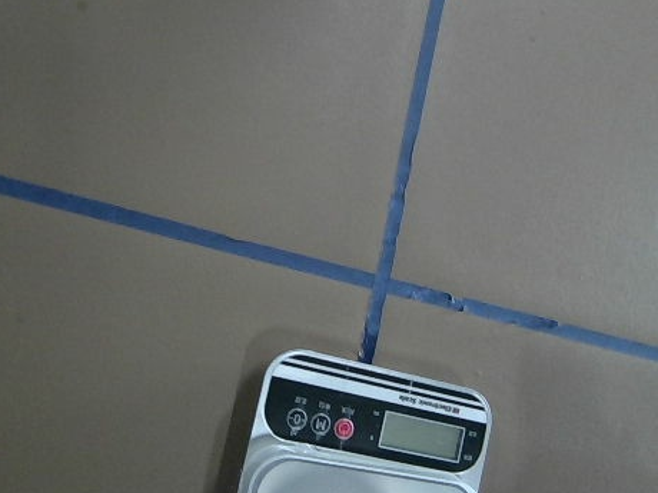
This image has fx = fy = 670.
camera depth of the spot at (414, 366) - 424mm.
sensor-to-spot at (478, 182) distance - 445mm.
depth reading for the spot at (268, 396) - 373mm.
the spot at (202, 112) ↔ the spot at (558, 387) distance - 297mm.
